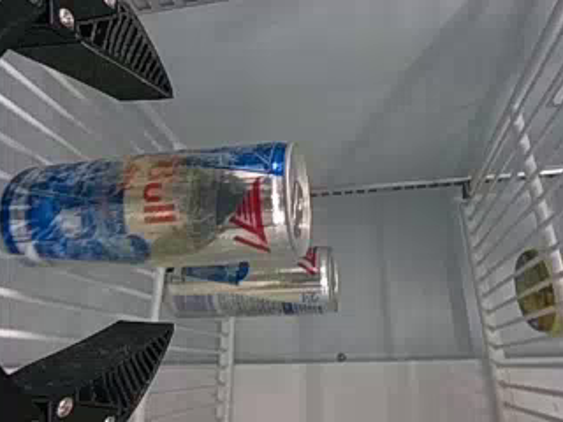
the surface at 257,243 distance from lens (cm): 15.3
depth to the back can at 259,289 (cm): 28.6
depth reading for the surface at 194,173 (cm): 15.7
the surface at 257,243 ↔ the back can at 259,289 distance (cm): 14.0
